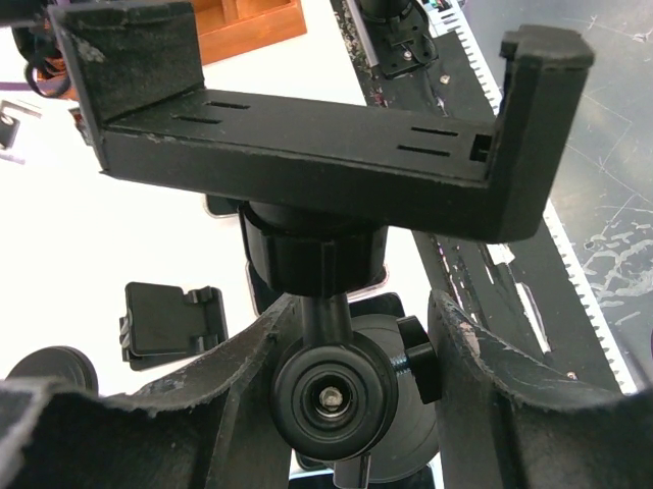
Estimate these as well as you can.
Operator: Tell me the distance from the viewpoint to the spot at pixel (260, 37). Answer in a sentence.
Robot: I'd say 0.572 m.
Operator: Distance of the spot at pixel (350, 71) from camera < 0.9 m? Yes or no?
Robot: yes
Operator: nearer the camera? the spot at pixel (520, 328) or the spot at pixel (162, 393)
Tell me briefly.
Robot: Closer: the spot at pixel (162, 393)
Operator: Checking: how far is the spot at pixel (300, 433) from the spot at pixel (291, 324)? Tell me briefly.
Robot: Close to 0.028 m.
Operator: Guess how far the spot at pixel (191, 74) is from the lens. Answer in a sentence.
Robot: The spot at pixel (191, 74) sits about 0.101 m away.
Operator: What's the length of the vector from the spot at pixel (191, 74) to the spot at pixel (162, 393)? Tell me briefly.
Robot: Roughly 0.068 m.
